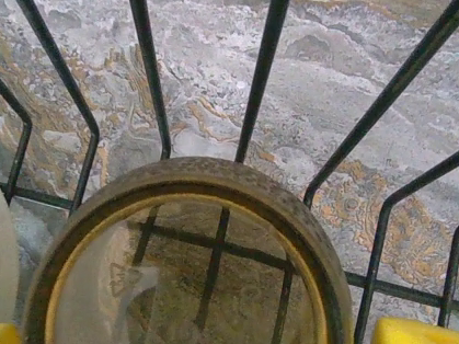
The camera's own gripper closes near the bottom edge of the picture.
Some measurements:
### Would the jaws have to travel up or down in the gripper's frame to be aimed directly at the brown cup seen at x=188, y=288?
down

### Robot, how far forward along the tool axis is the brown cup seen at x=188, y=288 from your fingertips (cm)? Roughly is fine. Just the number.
6

